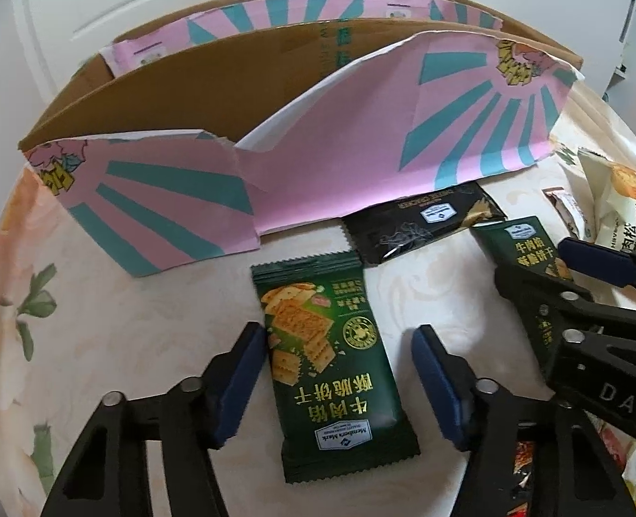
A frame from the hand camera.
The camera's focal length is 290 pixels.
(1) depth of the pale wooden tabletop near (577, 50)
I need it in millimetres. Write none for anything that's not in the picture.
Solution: none
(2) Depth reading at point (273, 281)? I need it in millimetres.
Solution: 131 millimetres.
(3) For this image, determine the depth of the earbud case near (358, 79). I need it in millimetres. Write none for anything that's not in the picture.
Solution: none
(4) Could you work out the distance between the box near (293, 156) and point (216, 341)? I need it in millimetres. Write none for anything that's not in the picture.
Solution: 88 millimetres.
